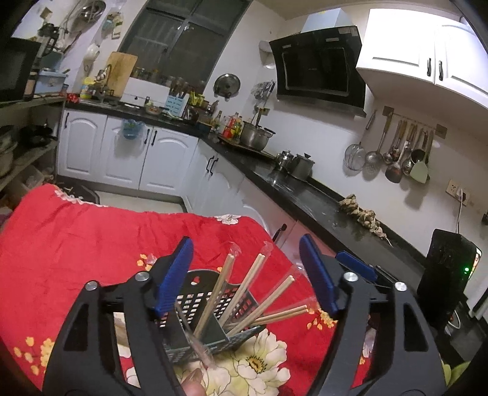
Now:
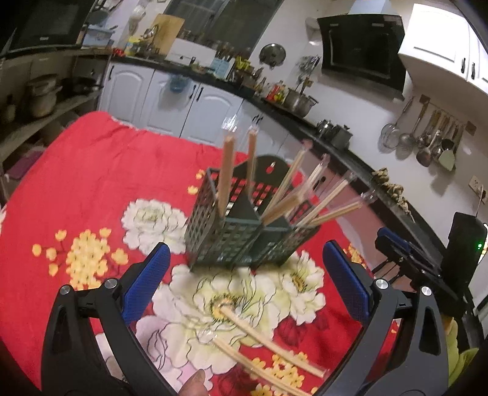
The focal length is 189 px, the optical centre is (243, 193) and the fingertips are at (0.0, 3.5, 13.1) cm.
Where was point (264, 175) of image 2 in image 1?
[191, 286]
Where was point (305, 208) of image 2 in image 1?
[249, 302]
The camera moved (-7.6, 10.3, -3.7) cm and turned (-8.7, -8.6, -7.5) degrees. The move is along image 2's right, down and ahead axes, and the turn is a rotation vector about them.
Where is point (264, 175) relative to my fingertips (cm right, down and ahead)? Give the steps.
Same point in image 1: (191, 286)
Lens distortion: too large to triangulate
Depth ≈ 26.8 cm
Right of the camera = (x - centre x) · depth / focal length = (264 - 243) · 26.8 / 189 = 3.0 cm
Down from the camera = (y - centre y) · depth / focal length = (175 - 193) · 26.8 / 189 = -2.6 cm
Offset = (right, down, depth) - fingertips = (3.0, -2.6, 26.8) - (0.0, 3.5, 13.1) = (3.0, -6.1, 13.7) cm
Between the fingers? no
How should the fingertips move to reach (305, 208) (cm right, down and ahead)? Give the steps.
Same point in image 1: (249, 302)
Lens distortion: too large to triangulate
Depth ≈ 30.4 cm
Right of the camera ≈ 10.4 cm
Down from the camera ≈ 2.4 cm
Offset = (right, down, depth) - fingertips = (10.4, 2.4, 30.4) - (0.0, 3.5, 13.1) = (10.4, -1.1, 17.3) cm
Between the fingers? no
